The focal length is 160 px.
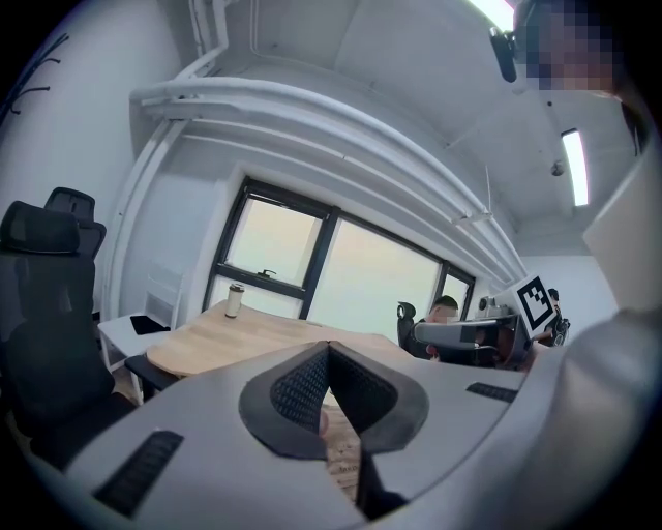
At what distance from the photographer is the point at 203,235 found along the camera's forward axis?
947 millimetres

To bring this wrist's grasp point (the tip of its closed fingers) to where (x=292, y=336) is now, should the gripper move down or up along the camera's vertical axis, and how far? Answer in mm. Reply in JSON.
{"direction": "down", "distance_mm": 340}

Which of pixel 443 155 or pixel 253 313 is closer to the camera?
pixel 253 313

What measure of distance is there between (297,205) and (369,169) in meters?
0.710

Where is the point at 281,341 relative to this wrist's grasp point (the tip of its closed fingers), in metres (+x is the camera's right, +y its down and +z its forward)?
(-0.240, 0.323, 0.613)

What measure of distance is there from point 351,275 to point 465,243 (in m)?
1.589

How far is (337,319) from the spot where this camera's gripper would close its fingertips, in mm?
1523

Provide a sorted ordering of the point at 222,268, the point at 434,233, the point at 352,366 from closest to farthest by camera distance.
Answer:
the point at 352,366, the point at 222,268, the point at 434,233

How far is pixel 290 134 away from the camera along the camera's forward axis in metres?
0.895

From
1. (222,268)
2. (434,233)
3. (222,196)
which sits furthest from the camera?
(434,233)

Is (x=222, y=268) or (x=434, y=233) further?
(x=434, y=233)

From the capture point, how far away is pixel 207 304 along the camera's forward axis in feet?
3.891

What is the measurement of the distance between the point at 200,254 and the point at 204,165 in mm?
735

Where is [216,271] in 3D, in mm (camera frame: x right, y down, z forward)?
(-998, 48, 1225)

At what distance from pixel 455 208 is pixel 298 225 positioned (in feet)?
4.793

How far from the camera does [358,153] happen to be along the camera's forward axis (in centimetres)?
95.2

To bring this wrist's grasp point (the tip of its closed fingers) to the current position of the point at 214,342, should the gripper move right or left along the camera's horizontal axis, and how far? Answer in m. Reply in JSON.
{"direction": "left", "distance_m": 0.457}

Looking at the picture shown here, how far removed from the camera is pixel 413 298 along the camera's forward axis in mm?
1804

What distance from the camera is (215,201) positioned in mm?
968

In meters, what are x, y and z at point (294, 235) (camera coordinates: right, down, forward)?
(-0.322, -0.294, 1.447)

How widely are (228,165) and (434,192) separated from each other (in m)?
1.663

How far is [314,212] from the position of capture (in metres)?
1.431

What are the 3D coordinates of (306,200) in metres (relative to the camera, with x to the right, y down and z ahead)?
(-0.203, -0.627, 1.403)

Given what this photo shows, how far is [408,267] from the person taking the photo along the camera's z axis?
1777mm

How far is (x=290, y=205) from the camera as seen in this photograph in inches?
54.11

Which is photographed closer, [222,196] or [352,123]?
[352,123]

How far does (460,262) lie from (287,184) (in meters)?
2.309
